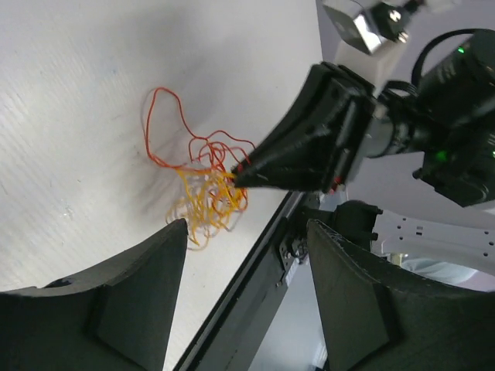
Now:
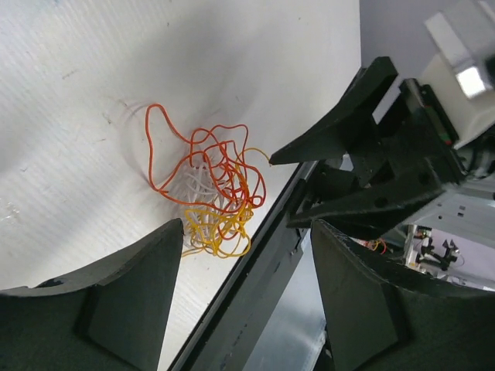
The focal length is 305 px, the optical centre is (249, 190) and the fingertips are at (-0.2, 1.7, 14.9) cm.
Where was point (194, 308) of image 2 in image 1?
[190, 324]
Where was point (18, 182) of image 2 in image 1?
[75, 189]
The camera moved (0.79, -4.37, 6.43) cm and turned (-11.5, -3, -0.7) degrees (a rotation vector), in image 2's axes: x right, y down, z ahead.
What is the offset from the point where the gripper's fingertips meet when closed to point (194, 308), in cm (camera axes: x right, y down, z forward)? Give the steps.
Same point in image 1: (190, 324)
Lens distortion: small
Without the rotation = (190, 324) rotated by (11.5, 3, 0.7) degrees = (208, 255)
Parallax in y = 255 - 308 = -53 px
Pixels from centre = 255 - 190 = 65 px
Depth = (focal length · move down - pixels from centre · move ahead) / parallax = (305 · (-4.37) - 65 · 6.43) / (-53) = (-1332.85 - 417.95) / (-53) = -1750.8 / (-53) = 33.0 cm
Right of the camera = (x - centre x) · depth / focal length = (194 - 249) · 33.0 / 305 = -6.0 cm
Down from the camera = (y - centre y) · depth / focal length = (308 - 190) · 33.0 / 305 = 12.8 cm
From the fingertips = (right, down, depth) - fingertips = (-6.0, 12.8, 33.0) - (-0.2, 1.7, 14.9) = (-5.8, 11.1, 18.1) cm
Between the fingers? no
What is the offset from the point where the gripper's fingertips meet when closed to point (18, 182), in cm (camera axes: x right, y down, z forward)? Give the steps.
Same point in image 1: (75, 189)
Lens distortion: small
Without the rotation = (75, 189) rotated by (11.5, 3, 0.7) degrees = (93, 126)
Parallax in x = 93 - 18 = 75 px
Pixels from centre = 93 - 249 = -156 px
Depth = (focal length · move right - pixels from centre · move ahead) / parallax = (305 · 0.79 - (-156) · 6.43) / 75 = (240.95 - (-1003.08)) / 75 = 1244.03 / 75 = 16.6 cm
Right of the camera ≈ -12.8 cm
Down from the camera ≈ -0.4 cm
From the fingertips = (right, down, depth) - fingertips = (-12.8, -0.4, 16.6) - (-0.2, 1.7, 14.9) = (-12.6, -2.1, 1.7) cm
Between the fingers? no
